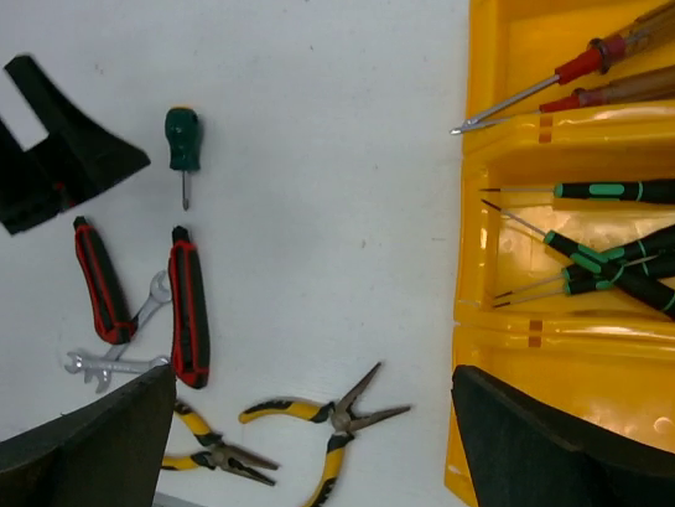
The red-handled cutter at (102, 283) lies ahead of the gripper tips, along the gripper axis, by 27.9cm.
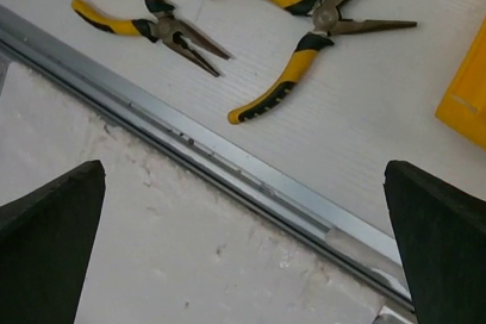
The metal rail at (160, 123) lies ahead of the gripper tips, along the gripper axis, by 16.8cm.
